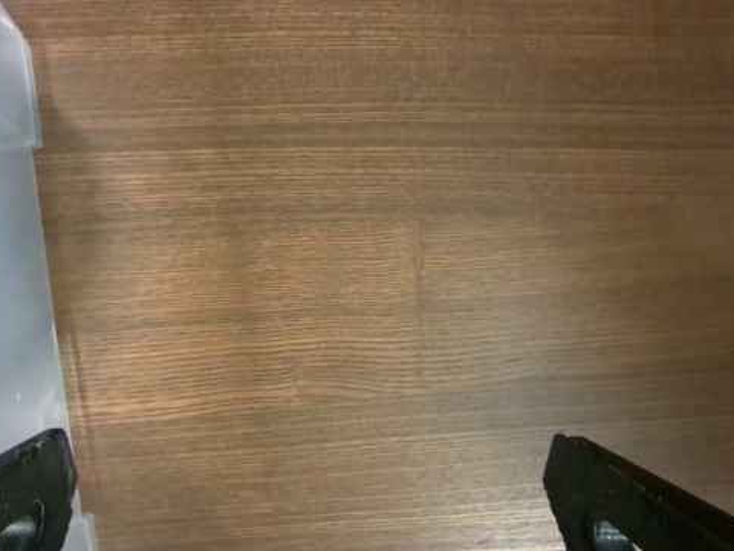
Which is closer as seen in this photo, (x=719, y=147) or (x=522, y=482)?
(x=522, y=482)

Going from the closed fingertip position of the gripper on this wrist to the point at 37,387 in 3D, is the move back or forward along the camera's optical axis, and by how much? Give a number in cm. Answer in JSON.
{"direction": "forward", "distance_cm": 12.8}

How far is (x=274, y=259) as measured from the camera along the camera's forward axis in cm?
28.1

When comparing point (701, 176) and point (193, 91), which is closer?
point (193, 91)

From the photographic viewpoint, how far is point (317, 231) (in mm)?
287

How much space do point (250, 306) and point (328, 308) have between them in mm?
45

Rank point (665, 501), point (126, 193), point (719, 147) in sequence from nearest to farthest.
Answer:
1. point (665, 501)
2. point (126, 193)
3. point (719, 147)

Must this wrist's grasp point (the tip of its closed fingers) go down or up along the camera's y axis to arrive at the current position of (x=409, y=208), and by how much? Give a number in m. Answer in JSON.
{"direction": "up", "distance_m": 0.074}

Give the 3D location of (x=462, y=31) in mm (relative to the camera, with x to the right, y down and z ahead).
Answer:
(58, -149, 308)

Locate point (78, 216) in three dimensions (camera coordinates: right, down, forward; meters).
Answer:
(-0.159, -0.032, 0.259)

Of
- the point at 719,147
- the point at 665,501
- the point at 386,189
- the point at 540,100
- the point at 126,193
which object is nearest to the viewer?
the point at 665,501

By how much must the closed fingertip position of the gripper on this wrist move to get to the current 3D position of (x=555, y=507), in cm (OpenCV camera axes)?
(4.4, 0.9, 0.3)

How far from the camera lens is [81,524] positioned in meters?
0.255

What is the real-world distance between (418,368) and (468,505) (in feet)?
0.290

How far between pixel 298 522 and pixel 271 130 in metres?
0.225

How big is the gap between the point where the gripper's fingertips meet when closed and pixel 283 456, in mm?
201

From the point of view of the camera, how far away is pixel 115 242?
26.3cm

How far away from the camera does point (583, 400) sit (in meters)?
0.319

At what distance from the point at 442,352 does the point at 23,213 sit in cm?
24.1

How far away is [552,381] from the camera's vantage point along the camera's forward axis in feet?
1.034

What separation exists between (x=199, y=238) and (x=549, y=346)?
220mm

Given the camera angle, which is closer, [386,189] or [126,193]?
[126,193]

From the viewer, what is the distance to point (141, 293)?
26.5cm

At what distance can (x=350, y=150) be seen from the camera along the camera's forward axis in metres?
0.292

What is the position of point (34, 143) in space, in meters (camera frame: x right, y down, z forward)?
(-0.181, -0.072, 0.253)

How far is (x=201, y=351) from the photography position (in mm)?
271

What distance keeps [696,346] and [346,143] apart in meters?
0.259
